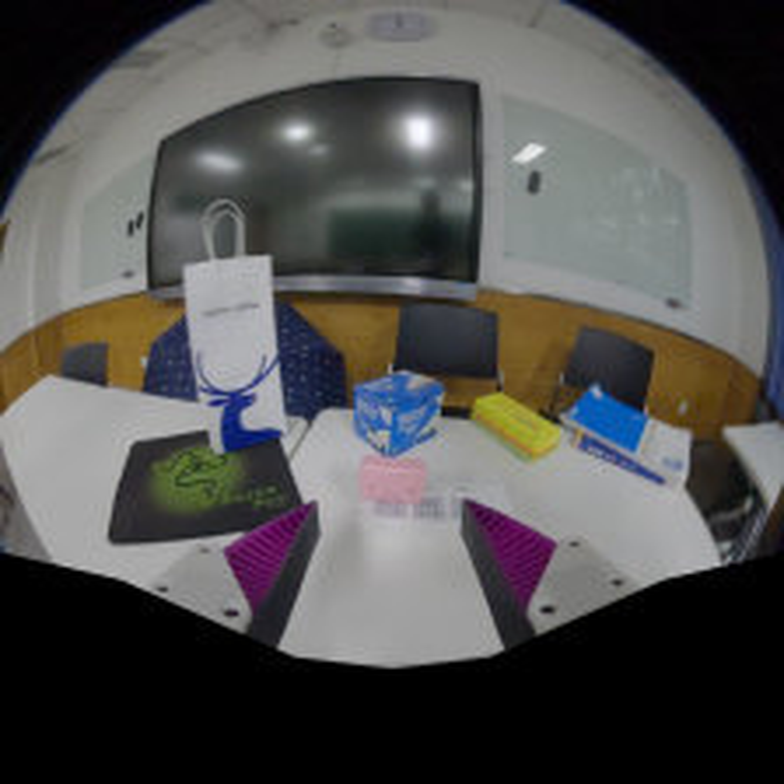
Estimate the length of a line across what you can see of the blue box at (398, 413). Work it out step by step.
Physical size: about 13.1 cm
Opposite edges: (355, 413), (439, 413)
Size in pixels = 439 - 355 = 84 px
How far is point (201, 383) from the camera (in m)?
0.36
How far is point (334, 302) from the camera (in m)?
1.47
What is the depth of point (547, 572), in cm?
8.0
